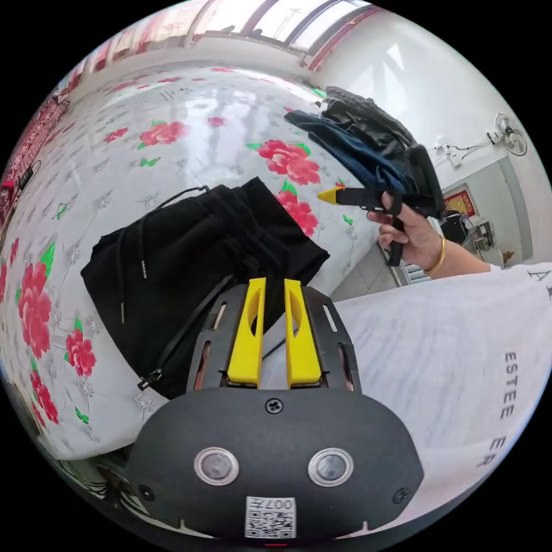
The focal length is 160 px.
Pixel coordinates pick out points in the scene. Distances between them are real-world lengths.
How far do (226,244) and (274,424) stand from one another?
0.26m

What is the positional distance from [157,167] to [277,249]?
1.129 ft

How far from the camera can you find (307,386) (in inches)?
2.38

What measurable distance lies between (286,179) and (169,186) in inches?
11.40

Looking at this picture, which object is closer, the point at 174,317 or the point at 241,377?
the point at 241,377

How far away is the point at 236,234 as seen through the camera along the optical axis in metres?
0.27

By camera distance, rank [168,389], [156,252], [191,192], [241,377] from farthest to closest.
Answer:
[191,192] → [156,252] → [168,389] → [241,377]

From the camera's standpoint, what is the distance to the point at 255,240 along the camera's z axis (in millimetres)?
276

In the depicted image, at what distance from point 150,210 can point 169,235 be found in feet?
0.30

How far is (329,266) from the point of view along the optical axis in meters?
0.37

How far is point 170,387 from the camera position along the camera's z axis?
0.17m

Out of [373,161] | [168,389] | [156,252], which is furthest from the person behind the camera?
[373,161]

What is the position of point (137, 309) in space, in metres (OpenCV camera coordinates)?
(-0.207, 0.043, 0.183)

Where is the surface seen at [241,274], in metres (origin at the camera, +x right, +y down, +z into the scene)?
(-0.061, -0.010, 0.271)

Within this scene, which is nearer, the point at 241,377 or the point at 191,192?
the point at 241,377

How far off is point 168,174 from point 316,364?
1.380 feet

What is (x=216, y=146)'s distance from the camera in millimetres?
328

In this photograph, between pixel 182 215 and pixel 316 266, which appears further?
pixel 316 266

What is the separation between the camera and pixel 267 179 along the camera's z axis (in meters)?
0.36

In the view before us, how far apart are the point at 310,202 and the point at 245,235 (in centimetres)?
23.2

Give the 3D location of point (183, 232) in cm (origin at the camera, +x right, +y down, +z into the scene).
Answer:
(-15.3, -7.9, 23.1)

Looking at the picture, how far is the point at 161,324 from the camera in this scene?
197mm

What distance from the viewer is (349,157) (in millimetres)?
559
